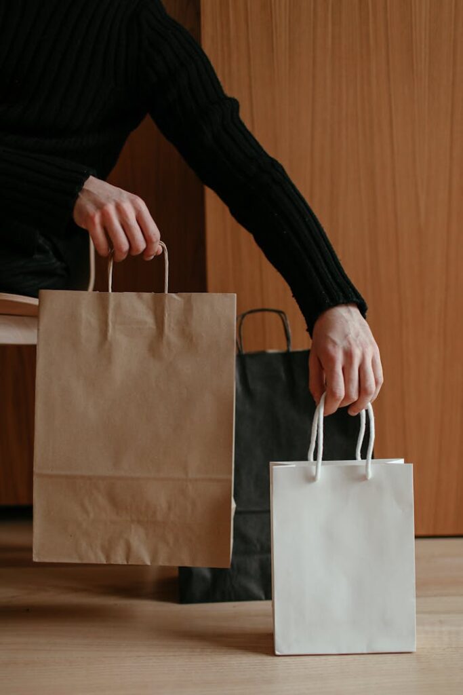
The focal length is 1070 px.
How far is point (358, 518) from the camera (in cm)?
116.8
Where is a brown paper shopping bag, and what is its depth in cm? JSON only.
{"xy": [133, 428], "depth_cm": 121.2}
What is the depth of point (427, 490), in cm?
166.9
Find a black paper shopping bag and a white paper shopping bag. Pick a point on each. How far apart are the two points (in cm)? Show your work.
Black paper shopping bag: pixel (257, 446), depth ≈ 143.9 cm
White paper shopping bag: pixel (343, 552), depth ≈ 116.7 cm
Offset in the image plane ≈ 12.6 cm
Depth offset = 143.9 − 116.7 = 27.2 cm
Total distance = √(offset in the image plane² + depth offset²) = √(12.6² + 27.2²) = 30.0 cm
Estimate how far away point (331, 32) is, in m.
1.663
